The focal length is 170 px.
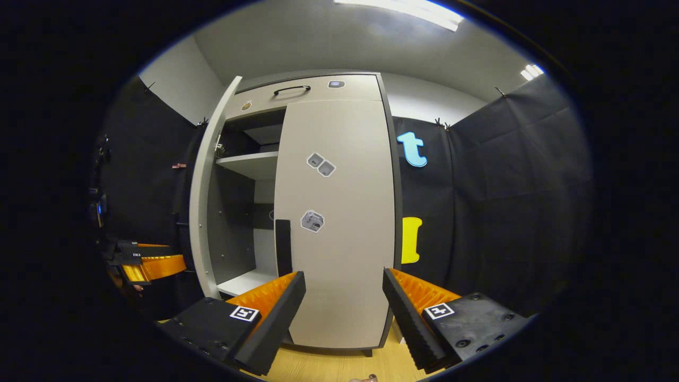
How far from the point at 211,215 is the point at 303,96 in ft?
1.556

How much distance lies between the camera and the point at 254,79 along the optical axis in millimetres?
1397

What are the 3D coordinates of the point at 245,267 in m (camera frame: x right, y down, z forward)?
(-0.362, 0.314, 0.520)

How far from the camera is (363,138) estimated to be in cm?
34.3

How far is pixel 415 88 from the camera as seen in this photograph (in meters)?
1.368

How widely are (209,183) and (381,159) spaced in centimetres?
46.6

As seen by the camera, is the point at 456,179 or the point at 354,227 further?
the point at 456,179

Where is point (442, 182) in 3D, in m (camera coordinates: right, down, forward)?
(0.696, -0.097, 1.002)

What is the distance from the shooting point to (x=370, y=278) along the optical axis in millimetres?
300

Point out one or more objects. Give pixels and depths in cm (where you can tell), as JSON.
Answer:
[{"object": "cabinet", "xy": [307, 87], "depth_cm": 40.1}, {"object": "yellow wooden floor", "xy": [329, 366]}]

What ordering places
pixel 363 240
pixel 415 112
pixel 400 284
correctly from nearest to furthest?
1. pixel 400 284
2. pixel 363 240
3. pixel 415 112

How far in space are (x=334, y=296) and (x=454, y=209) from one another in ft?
3.411

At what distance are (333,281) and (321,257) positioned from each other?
64mm

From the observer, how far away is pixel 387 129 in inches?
13.94

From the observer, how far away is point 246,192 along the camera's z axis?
583 mm

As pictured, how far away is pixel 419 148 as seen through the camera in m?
1.047

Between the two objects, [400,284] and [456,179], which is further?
[456,179]

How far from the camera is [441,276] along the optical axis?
0.887m
